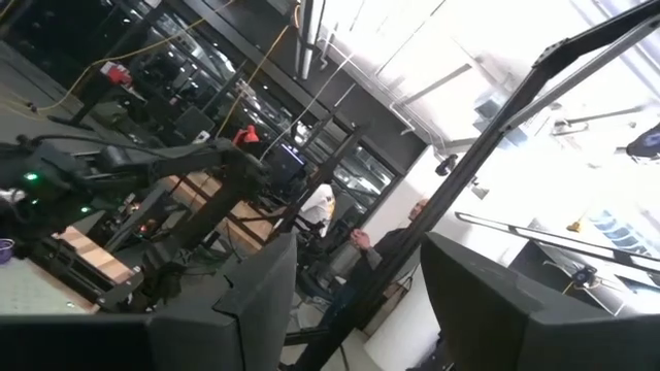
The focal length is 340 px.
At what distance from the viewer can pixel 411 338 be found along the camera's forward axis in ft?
14.412

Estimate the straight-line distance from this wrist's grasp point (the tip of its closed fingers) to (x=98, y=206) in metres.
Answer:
0.546

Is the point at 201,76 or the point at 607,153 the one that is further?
the point at 201,76

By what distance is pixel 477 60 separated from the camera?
309.2cm

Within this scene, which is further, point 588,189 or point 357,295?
point 588,189

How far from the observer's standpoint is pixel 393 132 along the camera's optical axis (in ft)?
15.893

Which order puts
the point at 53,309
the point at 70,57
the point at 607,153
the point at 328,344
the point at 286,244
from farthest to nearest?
the point at 70,57 → the point at 607,153 → the point at 328,344 → the point at 53,309 → the point at 286,244

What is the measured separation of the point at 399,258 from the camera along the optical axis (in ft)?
2.372

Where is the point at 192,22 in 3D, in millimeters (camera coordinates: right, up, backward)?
(-1801, 2145, -4266)

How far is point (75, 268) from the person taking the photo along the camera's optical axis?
679 mm

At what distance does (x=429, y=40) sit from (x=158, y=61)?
3245mm

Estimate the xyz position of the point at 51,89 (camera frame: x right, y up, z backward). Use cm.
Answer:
(-322.1, 114.1, -378.5)

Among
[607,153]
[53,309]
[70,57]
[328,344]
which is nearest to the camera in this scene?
[53,309]

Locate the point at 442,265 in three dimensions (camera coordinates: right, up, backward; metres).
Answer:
(0.030, -0.021, -0.089)

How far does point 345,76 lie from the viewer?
15.484 feet

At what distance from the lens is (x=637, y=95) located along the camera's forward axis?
234.7 cm

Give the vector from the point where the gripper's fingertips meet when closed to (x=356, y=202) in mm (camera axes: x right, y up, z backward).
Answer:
(330, -177, -4621)

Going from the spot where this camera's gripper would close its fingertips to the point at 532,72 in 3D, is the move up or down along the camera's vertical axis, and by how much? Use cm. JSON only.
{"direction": "up", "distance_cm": 29.6}

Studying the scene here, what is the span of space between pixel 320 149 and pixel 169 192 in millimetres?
2964

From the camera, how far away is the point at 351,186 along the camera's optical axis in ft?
15.569

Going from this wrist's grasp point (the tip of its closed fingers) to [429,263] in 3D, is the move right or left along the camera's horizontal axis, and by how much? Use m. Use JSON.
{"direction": "right", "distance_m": 0.019}

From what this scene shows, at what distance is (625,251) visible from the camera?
2492 millimetres

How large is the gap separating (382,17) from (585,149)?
234.5cm

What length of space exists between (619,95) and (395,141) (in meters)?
2.683

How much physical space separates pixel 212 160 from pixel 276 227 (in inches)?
70.55

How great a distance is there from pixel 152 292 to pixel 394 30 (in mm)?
3539
